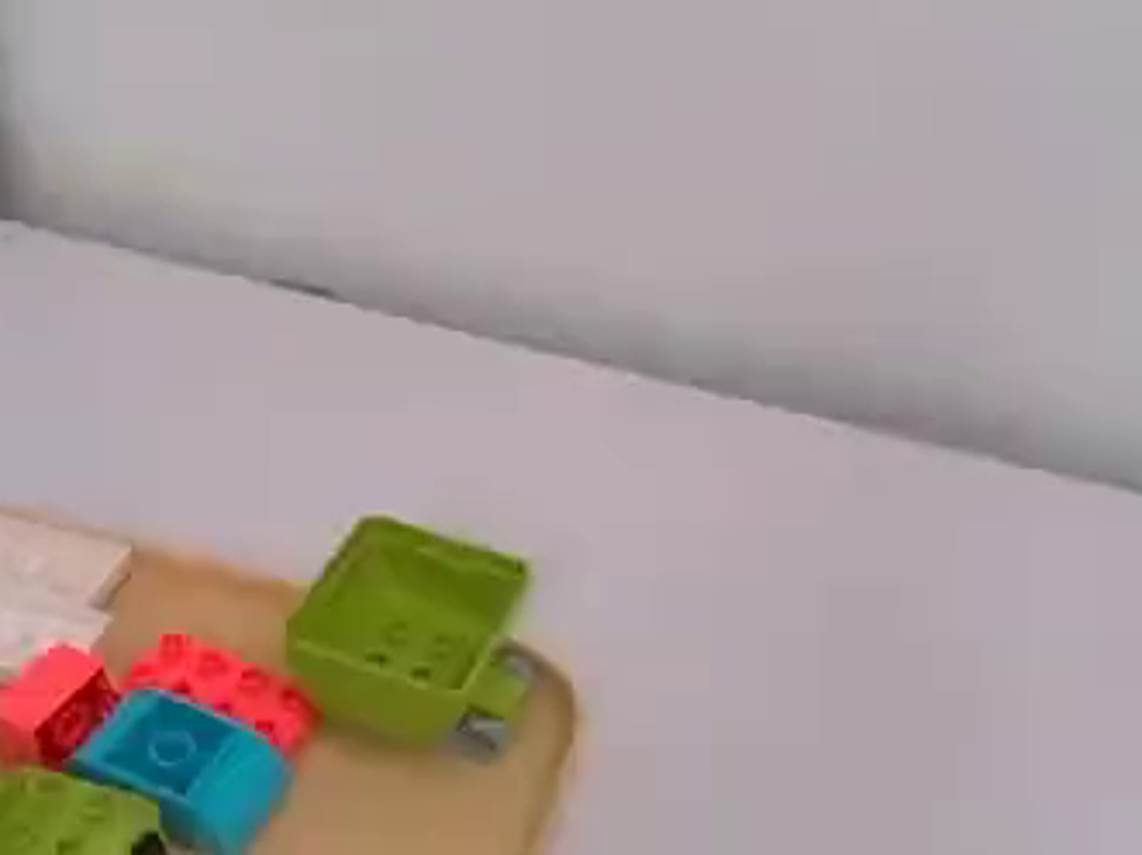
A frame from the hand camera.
Q: Does a 3 in opening suffice to grasp the small blue brick at pixel (167, 749) across its width? (yes/no)
A: yes
Q: what is distance of the small blue brick at pixel (167, 749) to the camera
A: Depth: 16.2 in.
Q: So how long's the small blue brick at pixel (167, 749)?
A: 2.2 in, roughly.
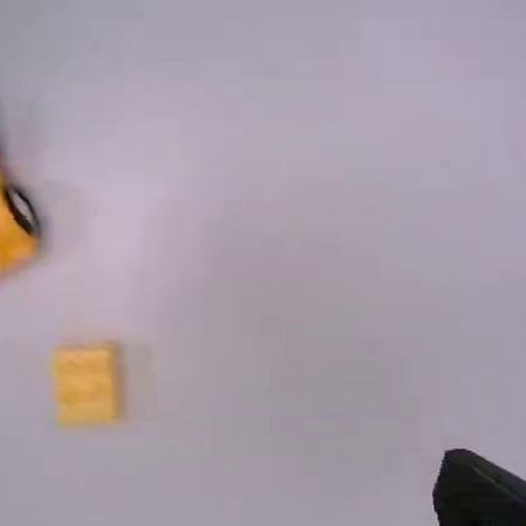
Q: Does a 0.7 in opening suffice to grasp the pale yellow plastic block at pixel (86, 370) across its width? (yes/no)
A: no
Q: what is distance of the pale yellow plastic block at pixel (86, 370) to the camera
A: Depth: 10.2 in.
